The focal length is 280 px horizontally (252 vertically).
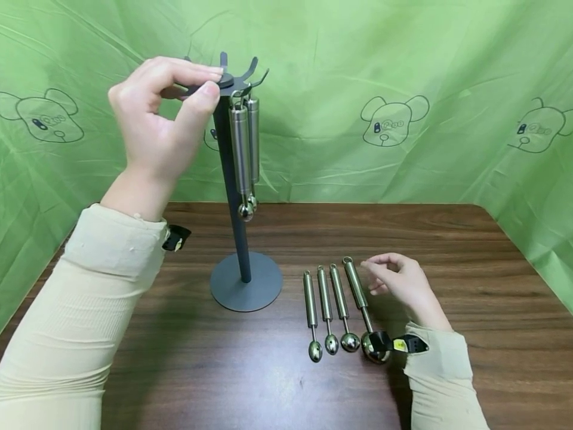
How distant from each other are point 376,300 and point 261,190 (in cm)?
35.6

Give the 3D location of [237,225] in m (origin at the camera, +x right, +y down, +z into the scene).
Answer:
(-0.071, 0.017, 0.399)

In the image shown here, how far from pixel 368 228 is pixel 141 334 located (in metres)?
0.51

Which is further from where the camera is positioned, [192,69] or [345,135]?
[345,135]

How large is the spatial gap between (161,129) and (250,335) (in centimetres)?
39.4

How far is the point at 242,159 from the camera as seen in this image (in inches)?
10.65

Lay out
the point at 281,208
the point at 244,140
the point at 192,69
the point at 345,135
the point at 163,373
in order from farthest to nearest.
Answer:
the point at 281,208
the point at 345,135
the point at 163,373
the point at 244,140
the point at 192,69

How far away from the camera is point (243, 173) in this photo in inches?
11.21

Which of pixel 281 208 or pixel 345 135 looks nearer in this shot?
pixel 345 135

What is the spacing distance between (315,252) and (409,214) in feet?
0.93

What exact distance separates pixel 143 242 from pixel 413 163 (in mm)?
582

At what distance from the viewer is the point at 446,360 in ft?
1.12

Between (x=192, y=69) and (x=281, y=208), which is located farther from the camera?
(x=281, y=208)

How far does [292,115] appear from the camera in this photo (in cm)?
49.2

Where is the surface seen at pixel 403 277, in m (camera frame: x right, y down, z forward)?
(0.171, 0.101, 0.415)

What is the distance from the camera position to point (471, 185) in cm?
69.7

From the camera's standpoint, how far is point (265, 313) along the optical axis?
49.4 centimetres

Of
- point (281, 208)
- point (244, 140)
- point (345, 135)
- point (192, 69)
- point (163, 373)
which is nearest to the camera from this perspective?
point (192, 69)

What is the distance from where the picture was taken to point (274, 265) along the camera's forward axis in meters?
0.56

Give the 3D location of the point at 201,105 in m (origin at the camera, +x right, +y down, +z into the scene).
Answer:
(-0.057, -0.082, 0.185)

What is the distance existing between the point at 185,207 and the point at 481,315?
65.6cm

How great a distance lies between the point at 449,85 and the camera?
0.48 m

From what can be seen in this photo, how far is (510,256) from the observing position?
0.62m
